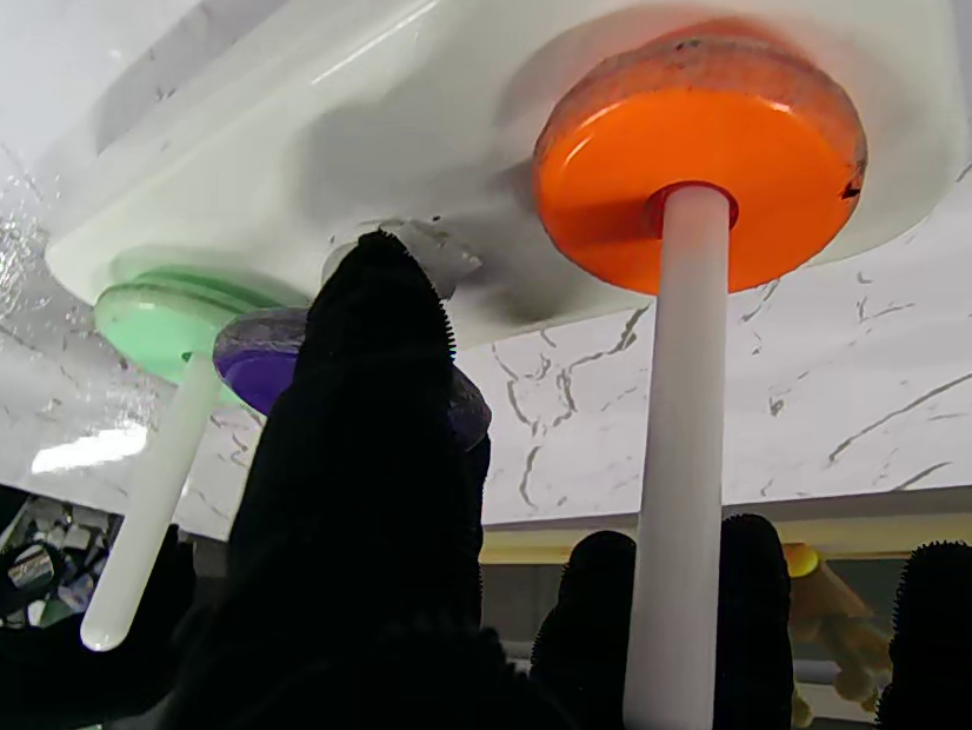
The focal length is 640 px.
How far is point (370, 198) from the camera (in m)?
0.13
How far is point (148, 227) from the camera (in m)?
0.15
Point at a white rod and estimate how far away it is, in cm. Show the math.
Location: (161, 466)
Edges: (93, 649), (204, 354)
Apparent span = sqrt((204 - 93)^2 + (649 - 354)^2) = 315 px
Actual span ≈ 7.6 cm
Distance = focal length * actual span / apparent span = 640 * 7.6 / 315 = 15.4 cm
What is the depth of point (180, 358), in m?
0.18
